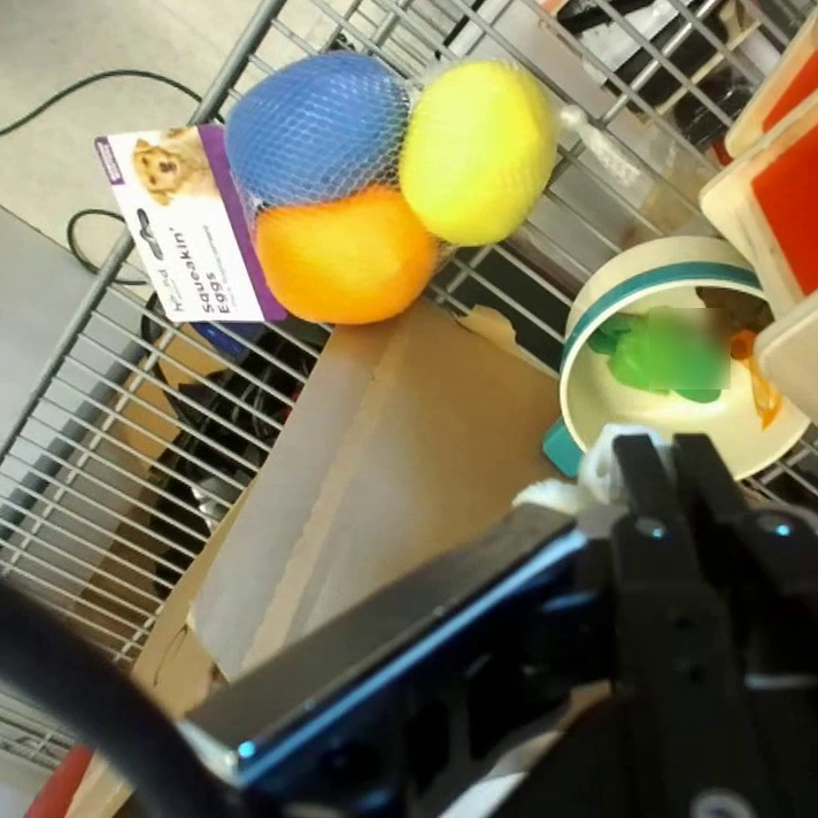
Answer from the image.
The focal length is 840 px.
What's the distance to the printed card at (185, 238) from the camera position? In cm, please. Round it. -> around 42 centimetres
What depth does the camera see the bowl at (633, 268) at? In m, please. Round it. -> around 0.39 metres
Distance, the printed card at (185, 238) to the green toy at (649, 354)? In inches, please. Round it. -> around 9 inches
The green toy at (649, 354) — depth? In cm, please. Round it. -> around 42 centimetres
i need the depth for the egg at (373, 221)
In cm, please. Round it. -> around 37 centimetres
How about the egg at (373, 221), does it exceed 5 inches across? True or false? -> false
